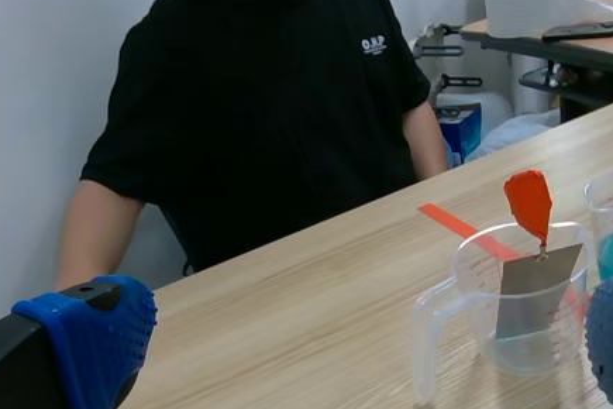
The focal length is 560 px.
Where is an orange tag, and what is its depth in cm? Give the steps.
Pixel: (527, 193)
Edges: (514, 215), (551, 203)
Size in the image = sqrt((551 - 514)^2 + (215 - 203)^2) = 39 px
Real size: about 1.8 cm
Depth = focal length * real size / size in the image = 560 * 1.8 / 39 = 25.8 cm
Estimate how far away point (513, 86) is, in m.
2.830
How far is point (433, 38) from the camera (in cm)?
291.8
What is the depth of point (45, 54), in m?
0.784
